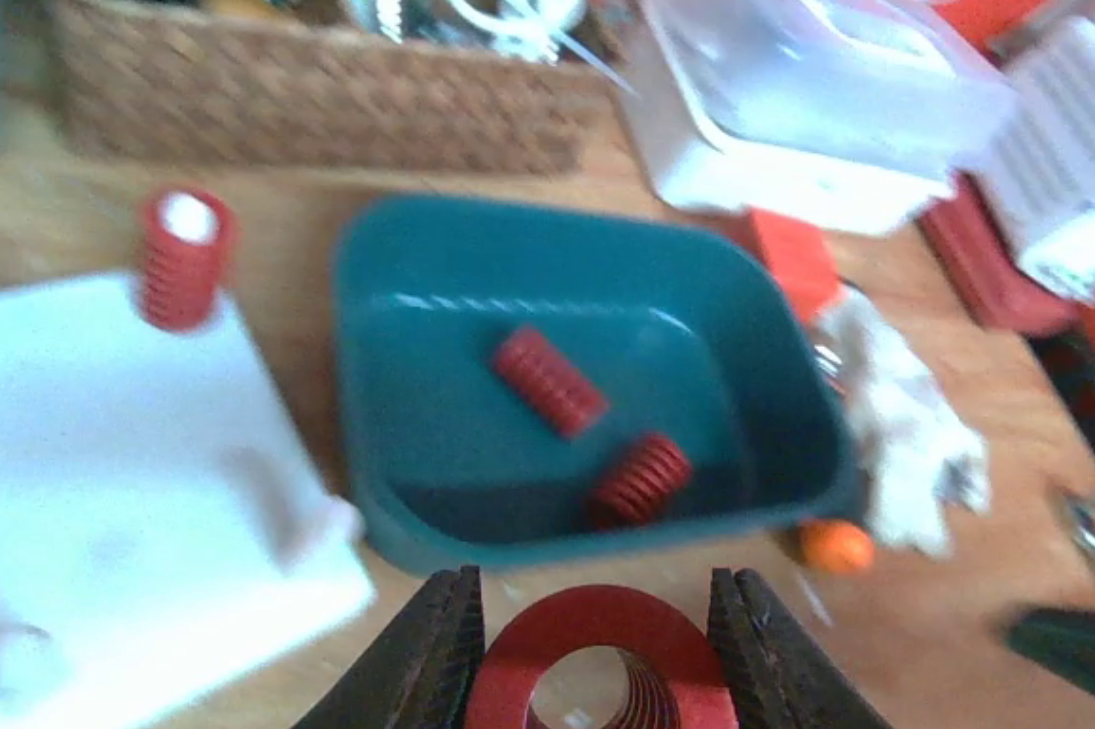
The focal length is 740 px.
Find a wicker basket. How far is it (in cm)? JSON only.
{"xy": [165, 82], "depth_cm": 30.0}
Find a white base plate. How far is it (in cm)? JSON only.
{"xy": [148, 483], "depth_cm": 25.6}
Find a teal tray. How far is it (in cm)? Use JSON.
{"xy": [679, 326], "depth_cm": 44.6}
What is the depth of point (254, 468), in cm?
27.6
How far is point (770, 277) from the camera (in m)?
0.411
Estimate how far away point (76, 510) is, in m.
0.241
